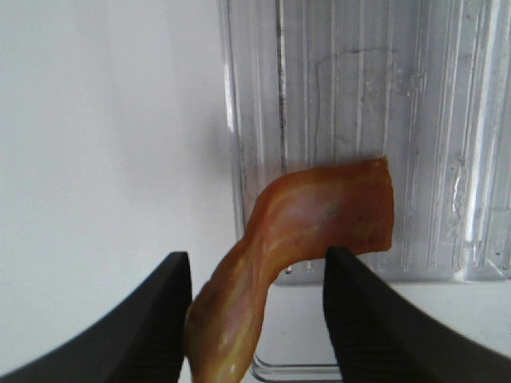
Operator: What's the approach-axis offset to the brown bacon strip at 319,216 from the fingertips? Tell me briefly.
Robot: Looks like 5.4 centimetres.
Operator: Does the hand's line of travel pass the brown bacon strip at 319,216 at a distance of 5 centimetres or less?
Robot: Yes.
